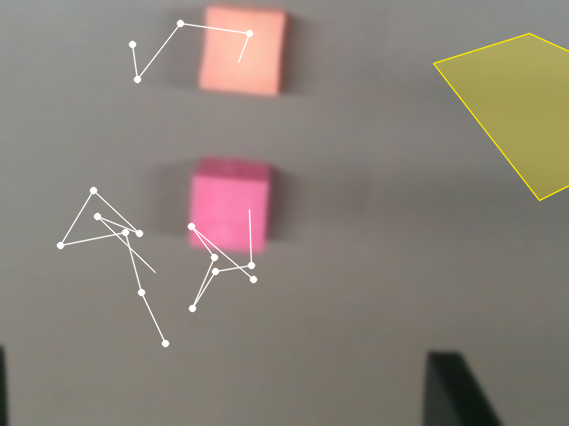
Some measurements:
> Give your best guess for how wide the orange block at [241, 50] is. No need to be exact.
2 inches
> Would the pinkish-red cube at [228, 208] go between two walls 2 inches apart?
No
